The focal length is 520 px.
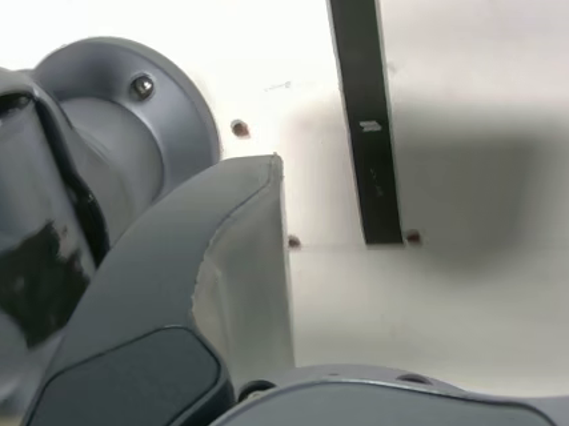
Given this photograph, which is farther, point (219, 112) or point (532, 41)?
point (219, 112)

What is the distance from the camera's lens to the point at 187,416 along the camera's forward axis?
0.063 metres

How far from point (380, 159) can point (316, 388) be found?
0.647ft

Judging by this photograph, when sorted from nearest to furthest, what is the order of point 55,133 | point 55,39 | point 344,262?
point 55,133
point 55,39
point 344,262

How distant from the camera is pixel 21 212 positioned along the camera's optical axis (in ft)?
0.537

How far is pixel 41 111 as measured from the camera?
0.172m

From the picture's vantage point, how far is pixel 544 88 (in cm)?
21.5

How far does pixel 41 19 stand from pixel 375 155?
0.172 meters

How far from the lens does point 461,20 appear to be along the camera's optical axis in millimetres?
208

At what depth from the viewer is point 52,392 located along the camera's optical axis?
67mm

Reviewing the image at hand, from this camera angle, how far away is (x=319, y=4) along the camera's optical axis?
216 millimetres

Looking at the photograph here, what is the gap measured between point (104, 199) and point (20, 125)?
0.048 metres

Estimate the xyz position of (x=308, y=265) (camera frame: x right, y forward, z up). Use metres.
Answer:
(0.013, 0.292, -0.029)

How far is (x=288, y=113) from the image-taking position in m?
0.245

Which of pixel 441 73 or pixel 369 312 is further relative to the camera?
pixel 369 312

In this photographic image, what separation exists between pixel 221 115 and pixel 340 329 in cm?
14.7

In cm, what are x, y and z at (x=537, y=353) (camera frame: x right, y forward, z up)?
(14.1, 29.1, -7.8)

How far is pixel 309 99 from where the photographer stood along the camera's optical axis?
0.239 m

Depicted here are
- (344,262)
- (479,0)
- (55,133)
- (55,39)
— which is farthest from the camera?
(344,262)

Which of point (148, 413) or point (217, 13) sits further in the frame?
point (217, 13)

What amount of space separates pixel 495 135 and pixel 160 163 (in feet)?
0.501

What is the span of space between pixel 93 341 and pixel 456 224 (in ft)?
0.710

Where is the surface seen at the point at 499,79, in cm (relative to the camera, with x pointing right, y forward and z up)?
(8.9, 21.7, 5.6)
